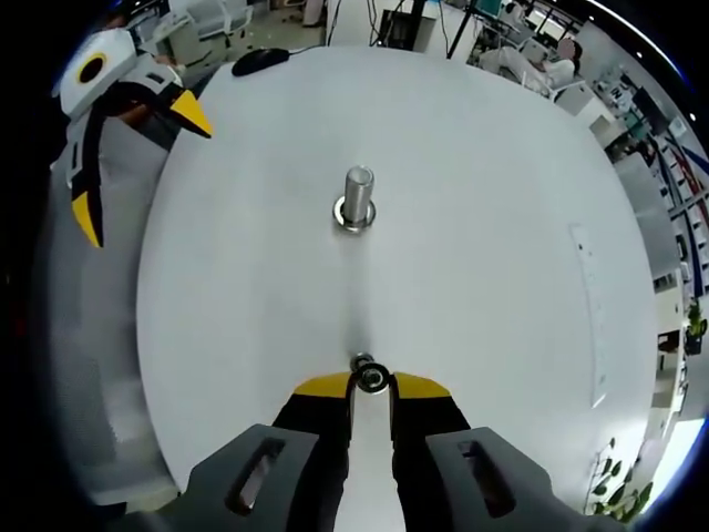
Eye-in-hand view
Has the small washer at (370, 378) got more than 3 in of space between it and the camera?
yes
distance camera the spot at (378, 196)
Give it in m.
0.22 m
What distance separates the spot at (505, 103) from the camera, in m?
0.31 m
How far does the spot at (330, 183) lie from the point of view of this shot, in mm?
215 mm
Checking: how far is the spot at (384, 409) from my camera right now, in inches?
7 in
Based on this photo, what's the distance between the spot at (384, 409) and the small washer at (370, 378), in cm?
7 cm
